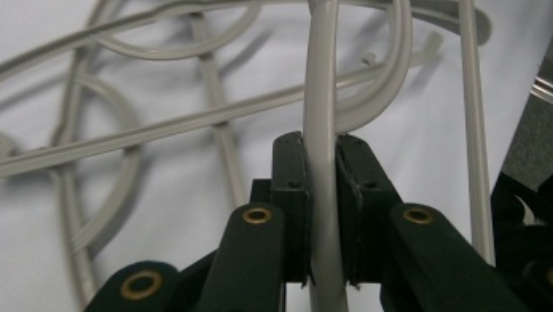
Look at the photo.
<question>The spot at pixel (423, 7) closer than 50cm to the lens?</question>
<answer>Yep</answer>
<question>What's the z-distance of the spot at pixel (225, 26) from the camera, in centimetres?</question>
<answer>27.9</answer>
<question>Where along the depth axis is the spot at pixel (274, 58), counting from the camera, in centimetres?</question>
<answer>26.7</answer>
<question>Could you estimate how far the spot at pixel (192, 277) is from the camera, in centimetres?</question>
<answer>6.7</answer>
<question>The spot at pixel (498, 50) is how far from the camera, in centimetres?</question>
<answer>28.4</answer>
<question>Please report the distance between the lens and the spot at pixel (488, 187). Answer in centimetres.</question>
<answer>21.7</answer>
